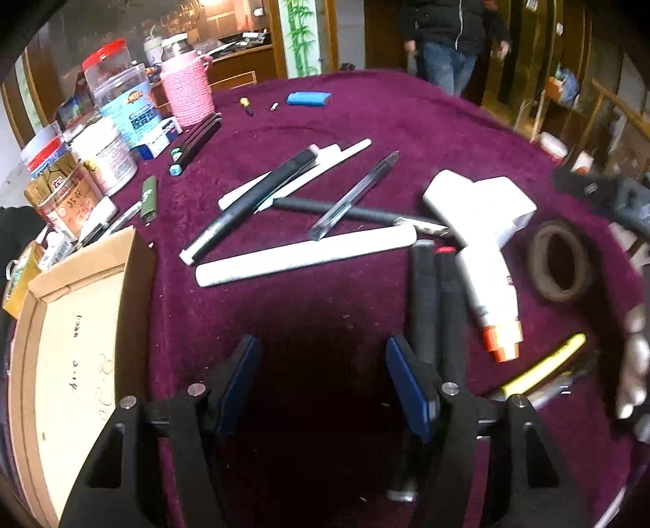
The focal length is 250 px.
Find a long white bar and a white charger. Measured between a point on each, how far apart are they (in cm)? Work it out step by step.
Long white bar: at (305, 255), depth ≈ 15.0 cm
White charger: at (479, 202), depth ≈ 13.8 cm
Gap across the image ≈ 12.0 cm
Depth gap = 15.0 - 13.8 = 1.2 cm
Straight-line distance = sqrt(gap across the image^2 + depth gap^2) = sqrt(12.0^2 + 1.2^2) = 12.1 cm
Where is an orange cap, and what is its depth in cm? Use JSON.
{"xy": [503, 340], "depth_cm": 10.5}
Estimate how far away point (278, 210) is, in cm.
18.7
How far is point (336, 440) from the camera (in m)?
0.099
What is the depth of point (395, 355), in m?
0.100
